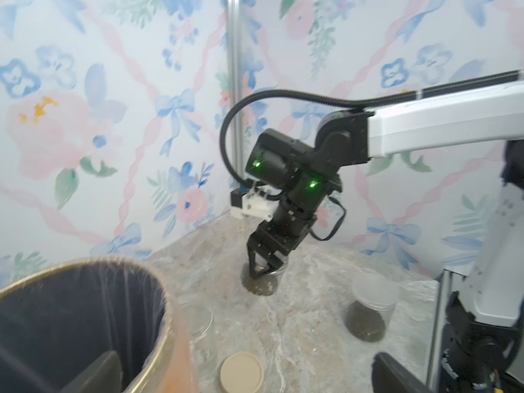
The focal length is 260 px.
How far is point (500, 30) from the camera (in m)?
0.491
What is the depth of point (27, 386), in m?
0.286
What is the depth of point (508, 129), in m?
0.280
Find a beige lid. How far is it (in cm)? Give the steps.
Location: (242, 369)
Edge pixels: (220, 377), (263, 377)
Size in pixels = 263 - 220 = 43 px
Real size: about 7.7 cm
Distance from the camera = focal length * real size / size in pixels = 260 * 7.7 / 43 = 46.6 cm
